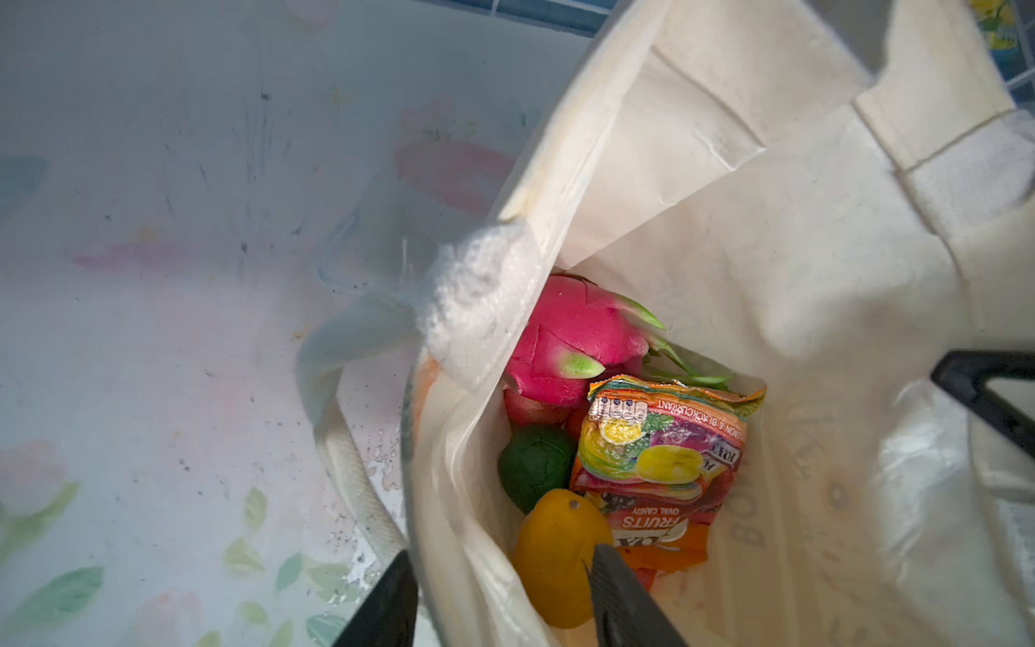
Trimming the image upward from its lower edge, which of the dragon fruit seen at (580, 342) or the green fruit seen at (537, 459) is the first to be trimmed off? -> the green fruit
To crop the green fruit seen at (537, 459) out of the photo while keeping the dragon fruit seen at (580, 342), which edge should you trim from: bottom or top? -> bottom
